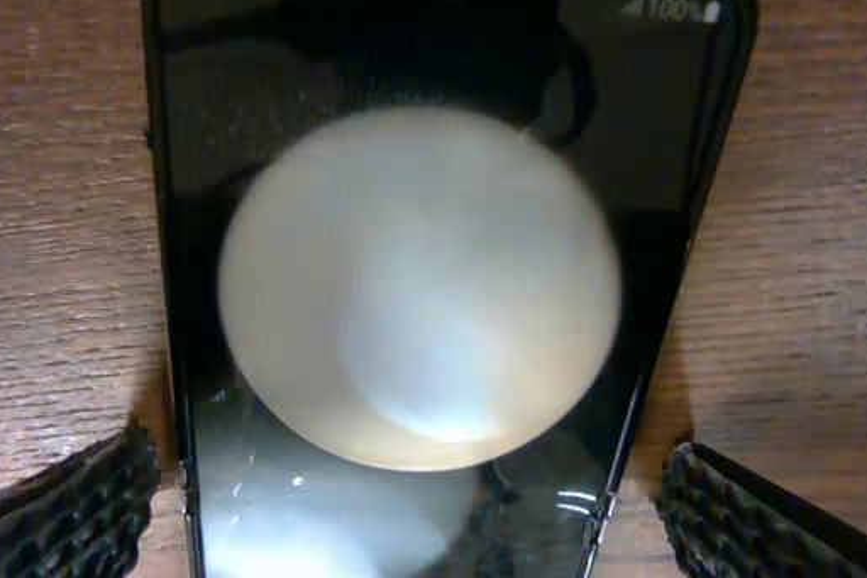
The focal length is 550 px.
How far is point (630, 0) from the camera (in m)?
0.070
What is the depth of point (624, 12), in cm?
7.0
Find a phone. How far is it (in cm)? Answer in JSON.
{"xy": [590, 53], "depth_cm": 7.2}
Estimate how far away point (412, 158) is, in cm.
7.5
